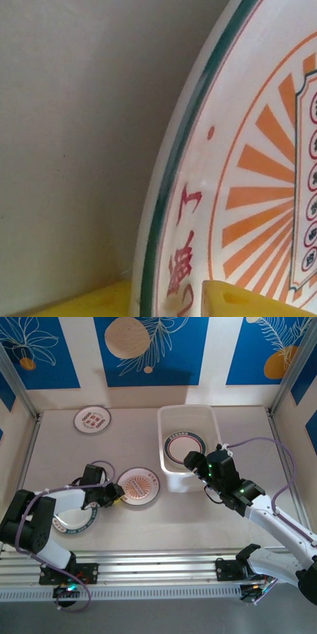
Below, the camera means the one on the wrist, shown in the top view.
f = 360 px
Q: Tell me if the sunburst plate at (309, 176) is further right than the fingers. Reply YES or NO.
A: YES
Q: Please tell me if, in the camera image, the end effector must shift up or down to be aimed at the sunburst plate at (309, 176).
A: up
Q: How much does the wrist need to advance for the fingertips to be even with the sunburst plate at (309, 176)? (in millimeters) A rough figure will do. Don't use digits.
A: thirty-four millimetres
